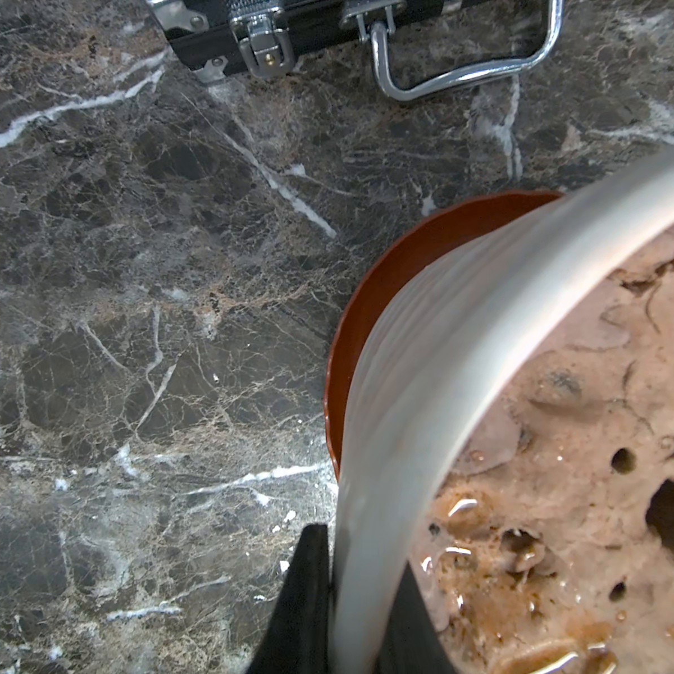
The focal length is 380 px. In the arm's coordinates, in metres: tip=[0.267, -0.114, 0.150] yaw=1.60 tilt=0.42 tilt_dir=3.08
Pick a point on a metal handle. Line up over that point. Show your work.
Metal handle: at (463, 75)
Going straight down, the gripper lands at: (343, 407)
Offset right in the image ≈ 0.067 m
Offset up in the image ≈ 0.175 m
Image right, in the arm's axes = (cos(yaw), sin(yaw)) = (cos(1.60), sin(1.60)) = (-0.029, 1.000)
Image up, in the arm's axes = (-sin(yaw), cos(yaw)) = (-1.000, -0.029)
Move = offset right × image right + offset up × image up = 0.067 × (-0.029, 1.000) + 0.175 × (-1.000, -0.029) = (-0.177, 0.062) m
Goal = tip + move = (0.267, -0.114) + (-0.177, 0.062) = (0.090, -0.052) m
Distance to move = √((-0.177)² + 0.062²) = 0.188 m
Already lined up (within 0.02 m)? 0.188 ≥ 0.02, so no
